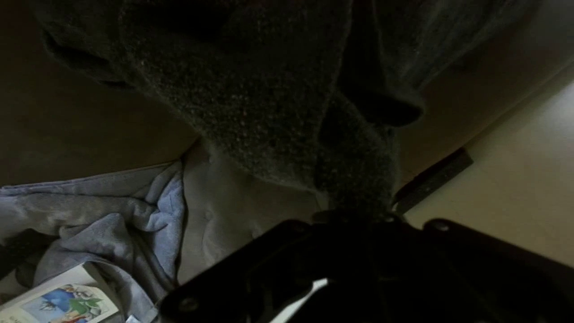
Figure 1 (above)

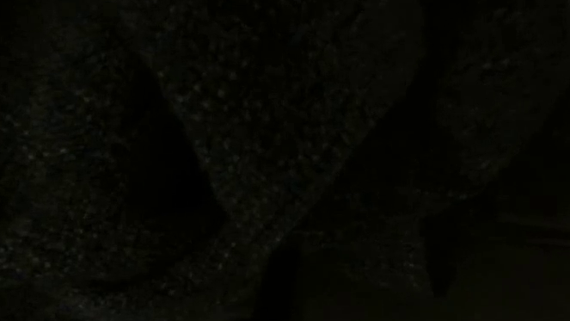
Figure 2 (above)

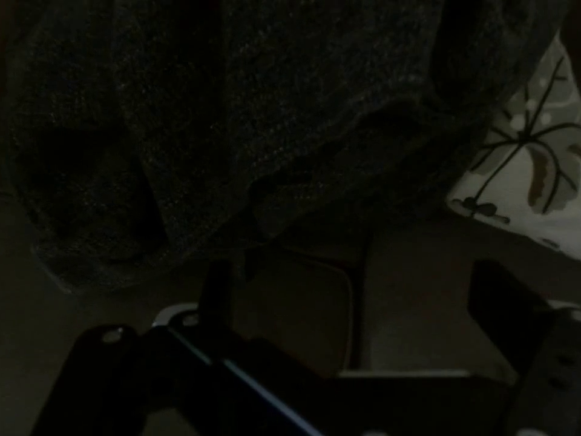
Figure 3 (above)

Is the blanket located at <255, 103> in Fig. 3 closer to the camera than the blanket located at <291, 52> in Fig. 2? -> No.
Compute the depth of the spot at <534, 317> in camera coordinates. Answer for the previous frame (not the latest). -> 0.28 m.
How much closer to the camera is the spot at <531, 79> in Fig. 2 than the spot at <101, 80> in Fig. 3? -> 0.15 m.
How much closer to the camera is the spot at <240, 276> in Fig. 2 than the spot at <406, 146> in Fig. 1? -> 0.34 m.
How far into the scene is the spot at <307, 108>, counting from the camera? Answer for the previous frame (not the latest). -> 0.16 m.
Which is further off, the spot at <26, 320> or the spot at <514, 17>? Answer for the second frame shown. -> The spot at <26, 320>.
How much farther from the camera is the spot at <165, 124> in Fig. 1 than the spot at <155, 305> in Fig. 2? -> 0.47 m.
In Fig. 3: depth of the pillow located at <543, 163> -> 0.30 m.
